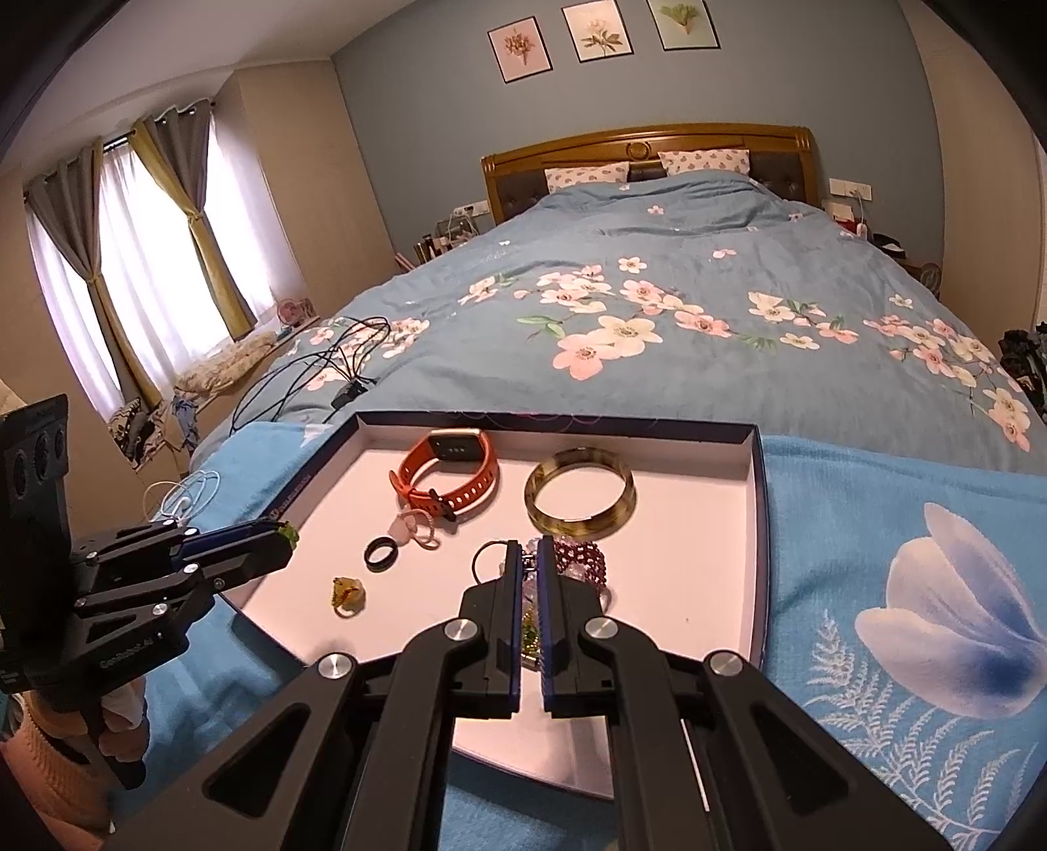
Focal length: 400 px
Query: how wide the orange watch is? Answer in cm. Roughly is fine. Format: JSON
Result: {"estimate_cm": 7}
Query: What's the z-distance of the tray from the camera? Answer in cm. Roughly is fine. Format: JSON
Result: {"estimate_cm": 17}
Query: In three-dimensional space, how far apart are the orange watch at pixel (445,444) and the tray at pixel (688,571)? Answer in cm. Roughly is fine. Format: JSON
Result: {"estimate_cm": 17}
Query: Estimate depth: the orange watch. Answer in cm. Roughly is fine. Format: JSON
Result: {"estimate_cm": 27}
